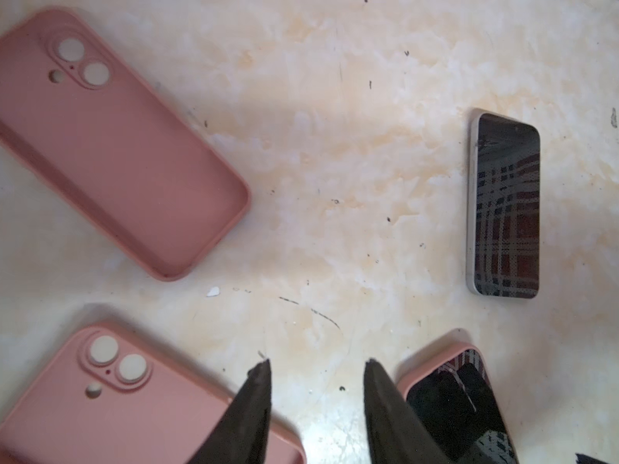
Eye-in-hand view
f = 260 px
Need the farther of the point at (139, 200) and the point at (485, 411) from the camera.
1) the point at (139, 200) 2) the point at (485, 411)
2
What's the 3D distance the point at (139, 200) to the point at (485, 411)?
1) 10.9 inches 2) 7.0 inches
1
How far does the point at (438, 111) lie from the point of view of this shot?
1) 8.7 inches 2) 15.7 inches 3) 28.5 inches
1
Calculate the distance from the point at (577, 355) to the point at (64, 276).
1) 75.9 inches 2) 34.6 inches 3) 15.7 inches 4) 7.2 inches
3
